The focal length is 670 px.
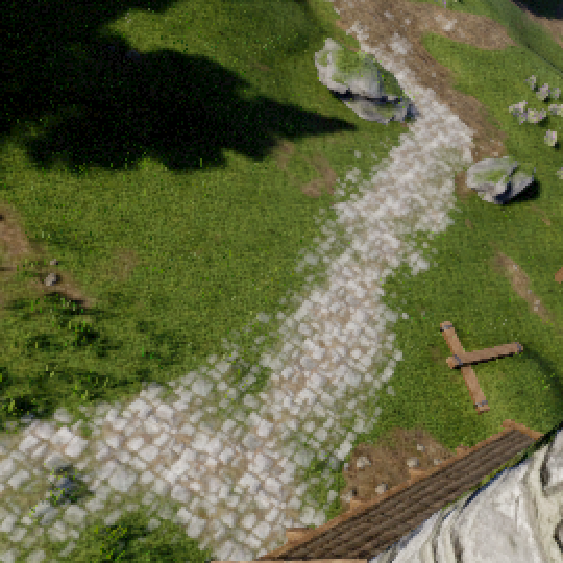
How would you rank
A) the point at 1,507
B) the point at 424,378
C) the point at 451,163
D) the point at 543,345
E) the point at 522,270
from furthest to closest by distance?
the point at 451,163, the point at 522,270, the point at 543,345, the point at 424,378, the point at 1,507

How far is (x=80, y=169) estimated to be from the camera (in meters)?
18.0

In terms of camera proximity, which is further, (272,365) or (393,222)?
(393,222)

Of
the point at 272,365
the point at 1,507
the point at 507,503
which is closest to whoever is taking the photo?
the point at 507,503

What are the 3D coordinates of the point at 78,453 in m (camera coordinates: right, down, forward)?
(-3.82, 3.37, 13.32)

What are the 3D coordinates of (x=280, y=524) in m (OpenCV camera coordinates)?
(0.03, 5.09, 13.67)

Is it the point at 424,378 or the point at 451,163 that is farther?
the point at 451,163

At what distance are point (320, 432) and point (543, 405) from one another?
23.1 feet

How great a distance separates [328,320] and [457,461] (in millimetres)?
7759

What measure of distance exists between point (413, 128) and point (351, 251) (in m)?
8.09

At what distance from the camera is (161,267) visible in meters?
16.9

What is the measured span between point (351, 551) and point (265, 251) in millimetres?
11056

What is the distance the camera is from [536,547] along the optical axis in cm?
235

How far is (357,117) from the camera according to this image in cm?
2446

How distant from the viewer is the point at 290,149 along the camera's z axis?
71.3 ft

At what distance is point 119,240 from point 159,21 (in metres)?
8.30

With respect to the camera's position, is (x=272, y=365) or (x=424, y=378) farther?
(x=424, y=378)

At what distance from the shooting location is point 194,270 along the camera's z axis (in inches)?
680

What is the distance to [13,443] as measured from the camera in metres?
13.1

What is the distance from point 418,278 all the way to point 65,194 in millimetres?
9929

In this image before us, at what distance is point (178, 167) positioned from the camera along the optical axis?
1940 cm

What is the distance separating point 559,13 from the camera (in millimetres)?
39044

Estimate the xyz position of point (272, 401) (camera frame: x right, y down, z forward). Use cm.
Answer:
(-14, 283, 1554)
